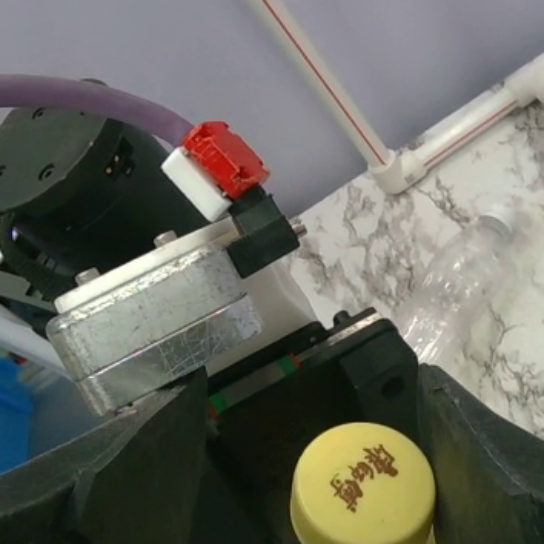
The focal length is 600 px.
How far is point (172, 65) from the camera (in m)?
0.63
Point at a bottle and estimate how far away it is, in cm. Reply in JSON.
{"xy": [467, 269], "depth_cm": 52.9}
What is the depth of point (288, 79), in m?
0.67
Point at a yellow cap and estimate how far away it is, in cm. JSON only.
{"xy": [364, 481], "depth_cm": 12.0}
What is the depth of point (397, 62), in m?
0.69
